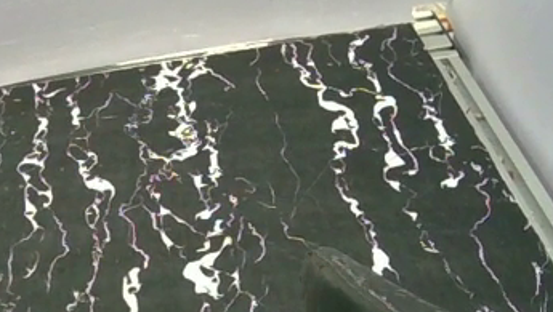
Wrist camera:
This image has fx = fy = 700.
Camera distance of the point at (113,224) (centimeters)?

54.6 centimeters

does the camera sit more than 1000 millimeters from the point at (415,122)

no

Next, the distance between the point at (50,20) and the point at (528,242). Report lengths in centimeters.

48.3 centimeters

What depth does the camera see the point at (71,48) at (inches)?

28.2 inches

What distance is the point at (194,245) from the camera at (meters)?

0.528 meters

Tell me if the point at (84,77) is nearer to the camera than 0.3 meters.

no

